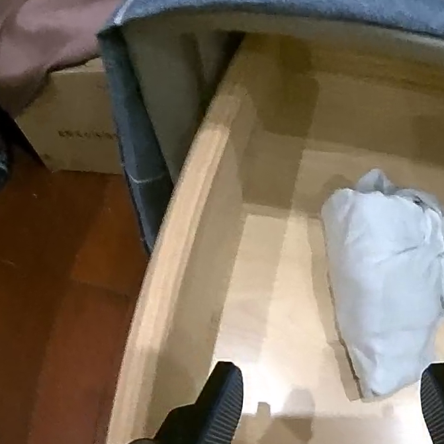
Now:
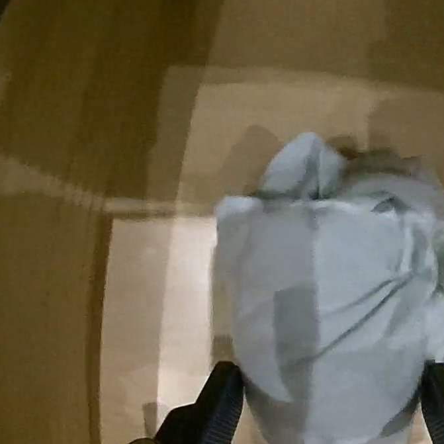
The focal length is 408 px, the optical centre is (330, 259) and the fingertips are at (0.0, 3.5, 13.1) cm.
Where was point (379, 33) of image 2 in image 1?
[410, 133]
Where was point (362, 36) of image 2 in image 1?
[400, 134]
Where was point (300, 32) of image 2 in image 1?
[363, 128]
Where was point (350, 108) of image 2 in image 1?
[395, 171]
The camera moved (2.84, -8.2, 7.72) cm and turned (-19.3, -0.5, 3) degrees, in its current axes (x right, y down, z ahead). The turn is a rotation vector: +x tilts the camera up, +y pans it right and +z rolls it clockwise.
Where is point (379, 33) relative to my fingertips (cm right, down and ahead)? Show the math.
In image 1: (410, 133)
Lens distortion: too large to triangulate
Depth by eye: about 13.9 cm
Right of the camera: about 1.9 cm
Down from the camera: about -8.7 cm
From the fingertips = (right, down, depth) - fingertips = (1.9, -8.7, 13.9) - (0.0, 3.5, 13.1) = (1.9, -12.2, 0.8) cm
Would the fingertips close on that exact spot? no
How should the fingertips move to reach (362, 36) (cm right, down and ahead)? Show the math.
In image 1: (400, 134)
Lens distortion: too large to triangulate
Depth by eye: about 13.9 cm
Right of the camera: about 1.2 cm
Down from the camera: about -8.5 cm
From the fingertips = (right, down, depth) - fingertips = (1.2, -8.5, 13.9) - (0.0, 3.5, 13.1) = (1.2, -12.0, 0.8) cm
Would the fingertips close on that exact spot? no
